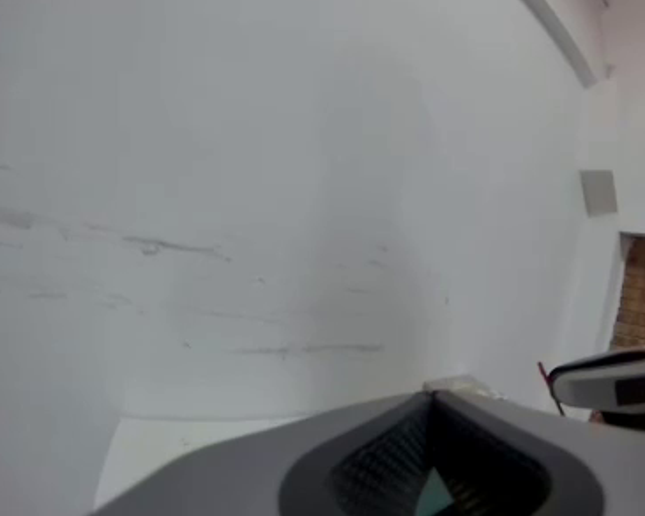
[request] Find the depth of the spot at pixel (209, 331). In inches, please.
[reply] 17 inches
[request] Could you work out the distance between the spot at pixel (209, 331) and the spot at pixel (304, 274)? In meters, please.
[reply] 0.18 meters
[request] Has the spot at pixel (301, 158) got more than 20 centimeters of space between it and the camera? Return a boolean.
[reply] True
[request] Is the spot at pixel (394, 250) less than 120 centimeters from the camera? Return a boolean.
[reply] True
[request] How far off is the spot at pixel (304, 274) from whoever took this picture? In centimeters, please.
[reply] 47 centimeters
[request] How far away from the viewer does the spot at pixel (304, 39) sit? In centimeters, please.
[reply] 41 centimeters
